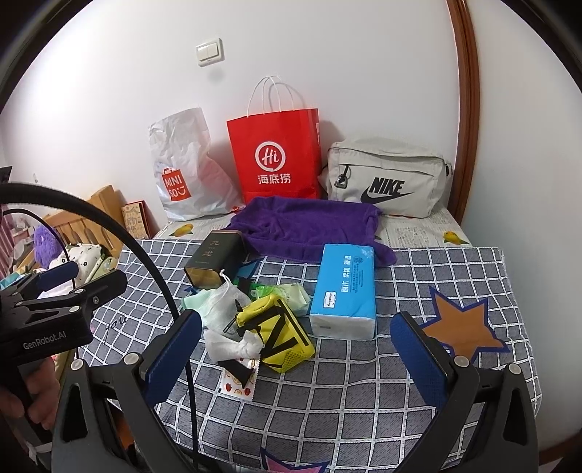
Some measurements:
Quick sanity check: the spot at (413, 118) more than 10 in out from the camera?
yep
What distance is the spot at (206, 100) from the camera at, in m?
Around 0.571 m.
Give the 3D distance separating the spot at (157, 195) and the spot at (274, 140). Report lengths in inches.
Somewhere around 24.2 in.
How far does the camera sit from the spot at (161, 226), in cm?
Close to 91.8 cm.
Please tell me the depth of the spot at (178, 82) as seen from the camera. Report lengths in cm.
Around 52.6 cm.
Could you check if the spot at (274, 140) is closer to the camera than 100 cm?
yep
